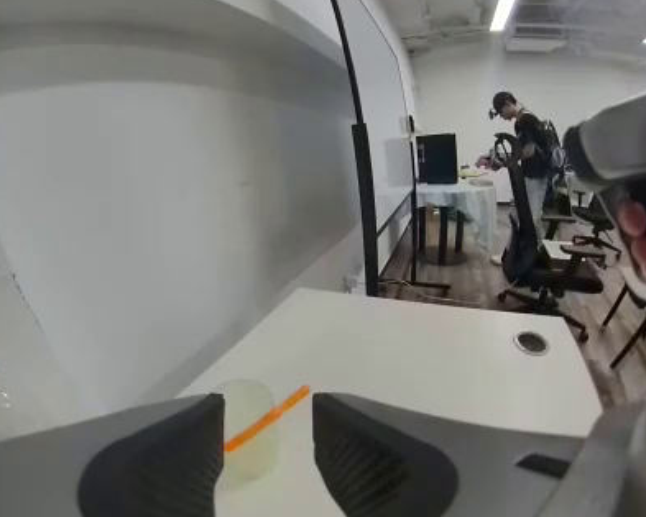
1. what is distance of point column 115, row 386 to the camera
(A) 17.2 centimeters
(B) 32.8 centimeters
(B)
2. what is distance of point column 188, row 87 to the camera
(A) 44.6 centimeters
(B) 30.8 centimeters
(A)
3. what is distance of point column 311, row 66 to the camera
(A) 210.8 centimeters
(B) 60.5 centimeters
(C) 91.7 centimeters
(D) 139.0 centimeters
(C)
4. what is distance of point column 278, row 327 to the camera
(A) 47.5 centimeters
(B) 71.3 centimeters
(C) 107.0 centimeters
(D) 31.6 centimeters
(A)
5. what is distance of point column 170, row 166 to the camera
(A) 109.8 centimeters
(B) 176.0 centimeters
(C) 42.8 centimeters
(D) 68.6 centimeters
(C)
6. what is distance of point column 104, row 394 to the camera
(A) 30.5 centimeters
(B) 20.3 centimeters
(A)
